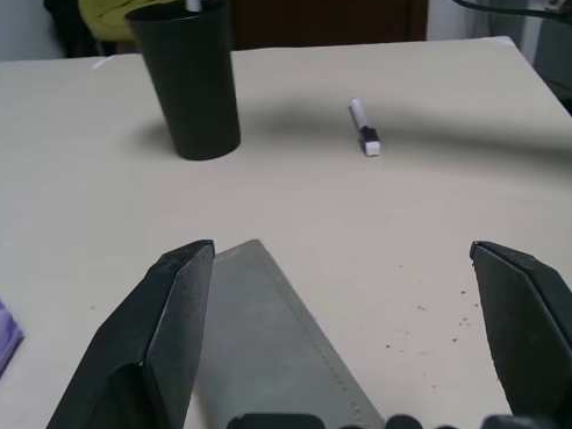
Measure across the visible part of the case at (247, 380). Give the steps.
Physical size ≈ 6.0 cm
Edges: (202, 411), (321, 330)
Size in pixels = √((321 - 202)² + (411 - 330)²) = 144 px
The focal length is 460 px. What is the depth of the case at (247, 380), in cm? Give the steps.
Distance = focal length × physical size / size in pixels = 460 × 6.0 / 144 = 19.2 cm
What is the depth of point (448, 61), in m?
0.576
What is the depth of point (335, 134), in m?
0.428
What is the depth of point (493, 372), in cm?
20.8
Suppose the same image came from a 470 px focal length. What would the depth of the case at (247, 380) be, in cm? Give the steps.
Distance = focal length × physical size / size in pixels = 470 × 6.0 / 144 = 19.6 cm
